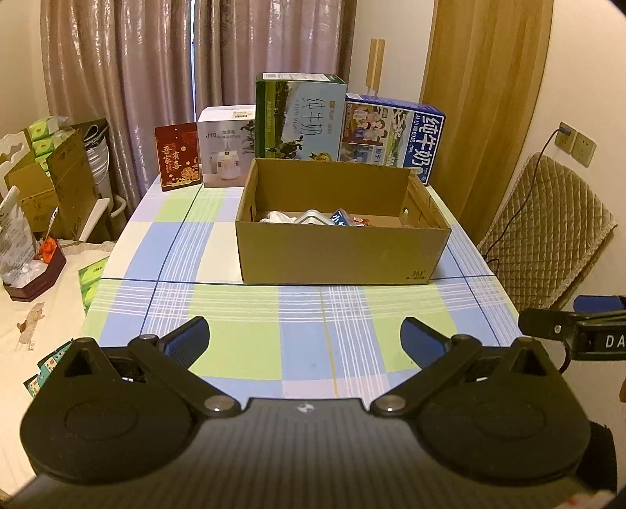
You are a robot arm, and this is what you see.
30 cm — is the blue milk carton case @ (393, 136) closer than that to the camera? No.
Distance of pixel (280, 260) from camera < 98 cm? Yes.
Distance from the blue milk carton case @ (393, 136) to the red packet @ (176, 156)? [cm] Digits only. 55.6
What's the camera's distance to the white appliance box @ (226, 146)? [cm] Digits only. 64.8
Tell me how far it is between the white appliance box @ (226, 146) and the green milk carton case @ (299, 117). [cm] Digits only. 18.3
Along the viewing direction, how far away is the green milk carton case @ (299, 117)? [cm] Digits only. 62.3
